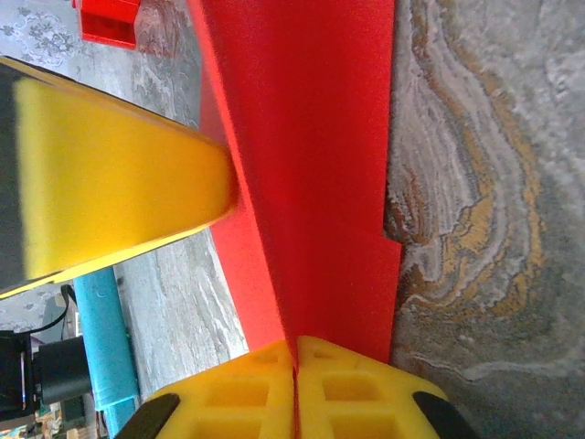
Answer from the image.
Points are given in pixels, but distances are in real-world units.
| point [418, 270] distance from point [308, 131] | 2 inches. |
| point [310, 273] camera depth | 4 inches. |
| farther from lens, point [308, 131] or point [87, 304] | Point [87, 304]. |
| which nearer point [84, 38] vs point [418, 270] | Point [418, 270]. |
| point [377, 271] camera depth | 3 inches. |
| dist point [87, 304] to point [310, 273] | 11 inches. |
| line length point [84, 38] to point [276, 359] | 10 inches. |
